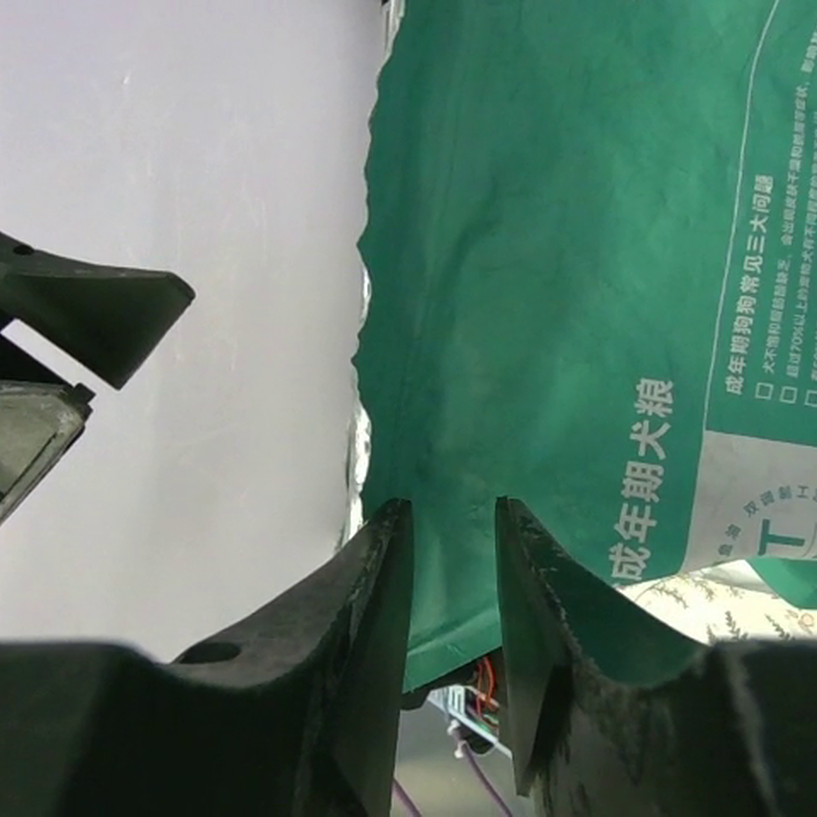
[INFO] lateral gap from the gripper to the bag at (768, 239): 59mm right
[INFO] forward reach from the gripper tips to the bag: 33mm
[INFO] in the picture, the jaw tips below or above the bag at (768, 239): below
